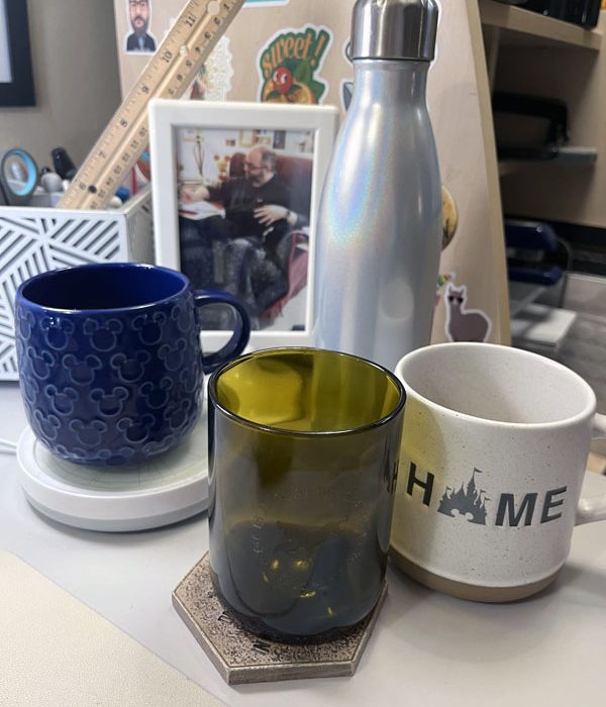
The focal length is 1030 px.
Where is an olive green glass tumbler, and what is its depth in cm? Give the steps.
Pixel: (301, 488)
Endpoints: (295, 639), (309, 348)
Span in the image = sqrt((309 - 295)**2 + (639 - 348)**2) = 291 px
Real span ~ 12.4 cm
Distance from the camera = focal length * real span / span in the image = 1030 * 12.4 / 291 = 43.9 cm
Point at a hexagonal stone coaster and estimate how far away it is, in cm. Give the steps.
Pixel: (262, 650)
Endpoints: (179, 614), (357, 667)
Span in the image = sqrt((357 - 179)**2 + (667 - 614)**2) = 186 px
Real span ~ 7.9 cm
Distance from the camera = focal length * real span / span in the image = 1030 * 7.9 / 186 = 43.7 cm
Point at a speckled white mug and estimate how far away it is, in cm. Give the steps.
Pixel: (492, 469)
Endpoints: (480, 600), (502, 347)
Span in the image = sqrt((502 - 480)**2 + (600 - 347)**2) = 254 px
Real span ~ 11.3 cm
Distance from the camera = focal length * real span / span in the image = 1030 * 11.3 / 254 = 45.8 cm
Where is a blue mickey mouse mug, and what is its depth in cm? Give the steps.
Pixel: (114, 360)
Endpoints: (25, 402), (237, 301)
Span in the image = sqrt((237 - 25)**2 + (402 - 301)**2) = 235 px
Real span ~ 11.3 cm
Distance from the camera = focal length * real span / span in the image = 1030 * 11.3 / 235 = 49.5 cm
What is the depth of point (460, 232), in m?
0.676
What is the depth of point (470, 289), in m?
0.690
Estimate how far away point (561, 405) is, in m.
0.494
